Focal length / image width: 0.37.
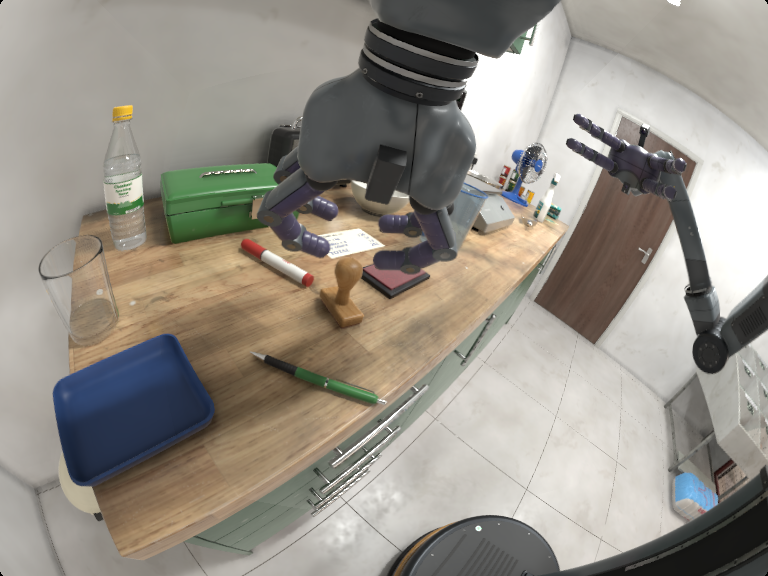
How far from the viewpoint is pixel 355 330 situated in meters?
0.34

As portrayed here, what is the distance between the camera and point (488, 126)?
4.504ft

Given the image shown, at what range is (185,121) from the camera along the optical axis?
0.43m

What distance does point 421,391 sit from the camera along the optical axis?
1.374 ft

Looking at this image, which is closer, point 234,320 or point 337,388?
point 337,388

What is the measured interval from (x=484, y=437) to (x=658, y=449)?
1756mm

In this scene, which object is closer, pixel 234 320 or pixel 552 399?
pixel 234 320

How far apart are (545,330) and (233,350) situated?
2.53m

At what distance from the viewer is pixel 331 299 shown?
0.34 m

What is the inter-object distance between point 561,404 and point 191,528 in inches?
79.11

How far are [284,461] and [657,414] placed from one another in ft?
10.23

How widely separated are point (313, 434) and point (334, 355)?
0.10 meters

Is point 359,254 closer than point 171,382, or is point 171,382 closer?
point 171,382

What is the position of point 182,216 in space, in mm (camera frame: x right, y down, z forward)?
(-299, -106, 346)

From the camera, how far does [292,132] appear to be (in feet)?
1.81

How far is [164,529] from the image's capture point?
0.11 meters

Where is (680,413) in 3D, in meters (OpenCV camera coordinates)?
(3.073, 1.301, 1.623)

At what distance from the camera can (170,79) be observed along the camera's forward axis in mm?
350

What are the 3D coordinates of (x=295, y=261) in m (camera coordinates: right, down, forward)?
(-0.133, -0.040, 0.418)

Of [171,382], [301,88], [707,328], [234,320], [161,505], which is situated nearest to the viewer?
[161,505]

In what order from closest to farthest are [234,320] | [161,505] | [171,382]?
[161,505] < [171,382] < [234,320]

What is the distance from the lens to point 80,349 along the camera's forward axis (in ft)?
0.58

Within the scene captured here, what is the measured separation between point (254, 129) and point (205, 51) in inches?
9.32
